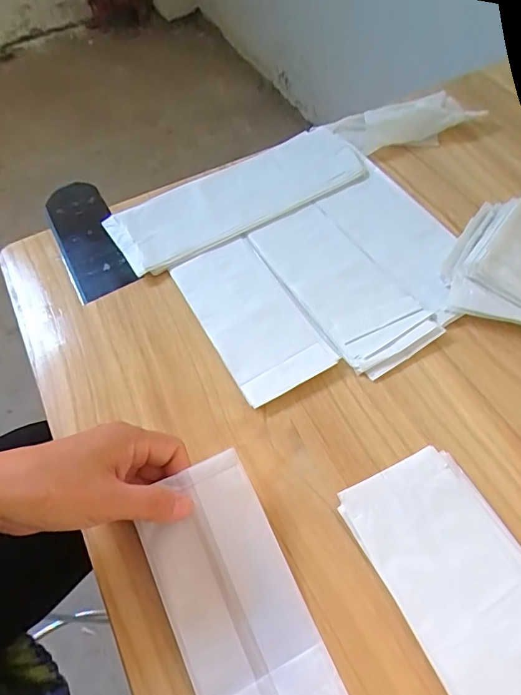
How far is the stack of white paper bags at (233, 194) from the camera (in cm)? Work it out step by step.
Edge pixels: (120, 251), (354, 149)
Actual size ≈ 26.2 cm
Apparent size = √((354 − 120)² + (251 − 149)²) = 255 px
Focal length ≈ 470 px
Distance from the camera = focal length × actual size / apparent size = 470 × 26.2 / 255 = 48.3 cm
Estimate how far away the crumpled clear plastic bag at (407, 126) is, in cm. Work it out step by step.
Edge pixels: (352, 145), (484, 110)
Actual size ≈ 15.5 cm
Apparent size = √((484 − 352)² + (145 − 110)²) = 137 px
Distance from the camera = focal length × actual size / apparent size = 470 × 15.5 / 137 = 53.2 cm
